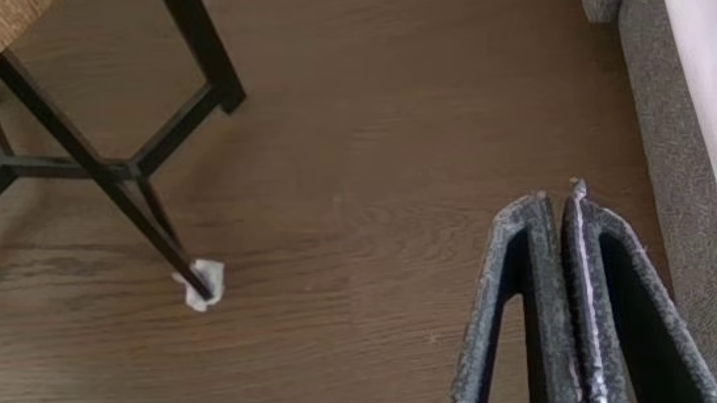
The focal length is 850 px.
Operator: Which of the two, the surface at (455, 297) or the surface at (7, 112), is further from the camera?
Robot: The surface at (7, 112)
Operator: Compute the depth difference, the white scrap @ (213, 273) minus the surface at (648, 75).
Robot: 19.3 centimeters
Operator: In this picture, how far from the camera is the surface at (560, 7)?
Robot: 100.6 centimeters
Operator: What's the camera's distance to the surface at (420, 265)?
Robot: 90.2 centimeters
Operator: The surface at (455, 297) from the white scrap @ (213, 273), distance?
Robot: 26.1 centimeters
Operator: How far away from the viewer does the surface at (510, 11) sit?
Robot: 101.4 centimeters
